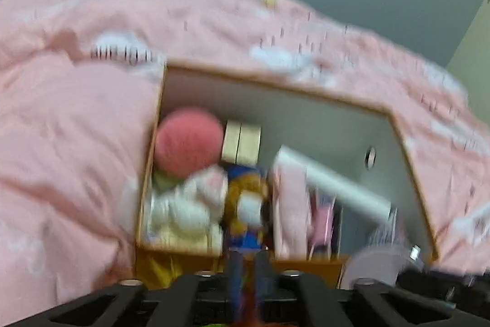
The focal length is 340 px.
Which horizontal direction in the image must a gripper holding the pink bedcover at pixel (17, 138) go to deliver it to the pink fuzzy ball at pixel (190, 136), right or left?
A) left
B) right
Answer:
B) right
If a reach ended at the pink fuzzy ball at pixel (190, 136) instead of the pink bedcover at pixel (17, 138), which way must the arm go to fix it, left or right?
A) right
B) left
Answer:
B) left
